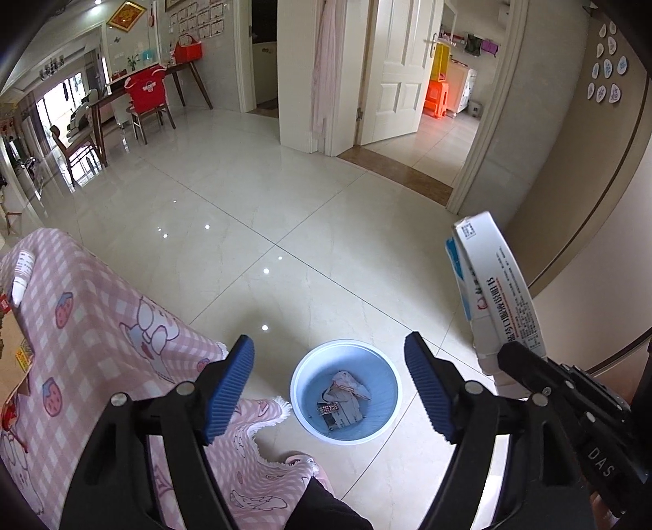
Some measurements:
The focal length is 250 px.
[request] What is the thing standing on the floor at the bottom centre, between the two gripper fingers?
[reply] A light blue round bin
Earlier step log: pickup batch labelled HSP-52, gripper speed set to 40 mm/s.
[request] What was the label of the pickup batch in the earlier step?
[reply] HSP-52
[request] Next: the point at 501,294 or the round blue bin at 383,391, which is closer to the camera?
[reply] the point at 501,294
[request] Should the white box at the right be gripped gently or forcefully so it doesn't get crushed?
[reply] Gently
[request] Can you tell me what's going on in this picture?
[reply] A gripper with blue-padded fingers is over a light blue bin on a shiny tiled floor, with a pink checked tablecloth on the left, a white box on the right, and a table with chairs in the background.
